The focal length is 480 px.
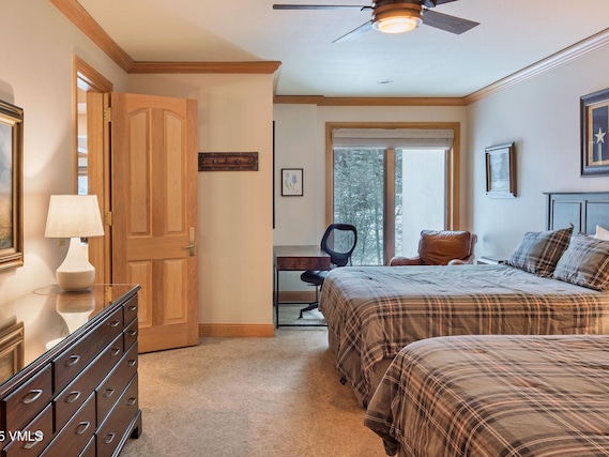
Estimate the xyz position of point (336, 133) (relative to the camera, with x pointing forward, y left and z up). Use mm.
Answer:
(6114, -406, 1205)

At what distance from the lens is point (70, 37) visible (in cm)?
321

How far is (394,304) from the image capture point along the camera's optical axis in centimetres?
289

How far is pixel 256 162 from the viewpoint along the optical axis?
454 cm

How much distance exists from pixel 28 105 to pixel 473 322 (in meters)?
2.81

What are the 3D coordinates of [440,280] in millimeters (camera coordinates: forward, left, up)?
(3506, -988, -381)

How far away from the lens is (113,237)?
3959 millimetres

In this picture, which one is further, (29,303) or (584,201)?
(584,201)

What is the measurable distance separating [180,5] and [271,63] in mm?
1362

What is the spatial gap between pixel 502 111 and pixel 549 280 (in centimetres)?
255

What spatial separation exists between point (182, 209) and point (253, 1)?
1.85 m

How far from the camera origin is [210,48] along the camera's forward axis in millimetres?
4061

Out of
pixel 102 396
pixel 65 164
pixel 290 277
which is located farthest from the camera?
pixel 290 277

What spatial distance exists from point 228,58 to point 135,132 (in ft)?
3.51

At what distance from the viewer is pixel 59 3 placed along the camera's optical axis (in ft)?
9.76

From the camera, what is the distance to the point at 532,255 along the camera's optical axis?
3.85 metres

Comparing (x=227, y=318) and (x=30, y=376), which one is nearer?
(x=30, y=376)

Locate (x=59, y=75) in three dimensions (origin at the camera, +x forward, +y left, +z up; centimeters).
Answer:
(304, 154, 96)

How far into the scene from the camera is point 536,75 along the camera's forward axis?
4658mm

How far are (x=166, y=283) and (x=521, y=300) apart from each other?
9.21ft

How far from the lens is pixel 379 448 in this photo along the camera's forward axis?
8.29 feet

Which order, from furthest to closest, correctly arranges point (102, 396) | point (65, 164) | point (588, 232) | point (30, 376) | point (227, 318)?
point (227, 318) → point (588, 232) → point (65, 164) → point (102, 396) → point (30, 376)

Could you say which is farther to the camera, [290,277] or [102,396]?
[290,277]
